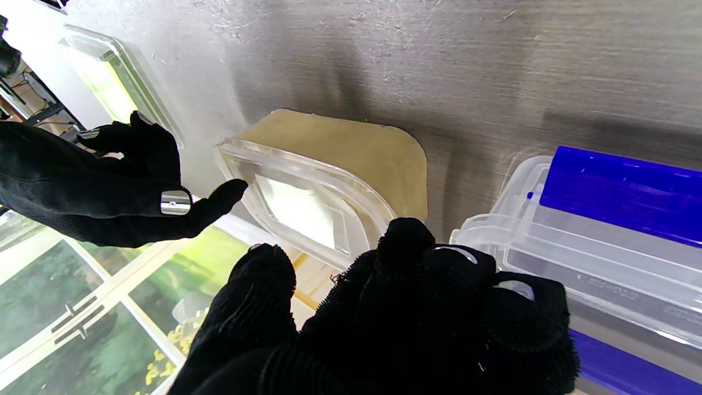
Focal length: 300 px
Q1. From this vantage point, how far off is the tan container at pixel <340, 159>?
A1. Approximately 17.0 cm

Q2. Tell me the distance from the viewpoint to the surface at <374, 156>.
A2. Approximately 17.0 cm

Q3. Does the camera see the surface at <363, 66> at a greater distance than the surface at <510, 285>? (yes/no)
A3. Yes

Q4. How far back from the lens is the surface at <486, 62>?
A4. Approximately 13.5 cm

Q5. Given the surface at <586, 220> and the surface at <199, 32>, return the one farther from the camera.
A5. The surface at <199, 32>

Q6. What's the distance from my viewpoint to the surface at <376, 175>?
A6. Approximately 16.3 cm

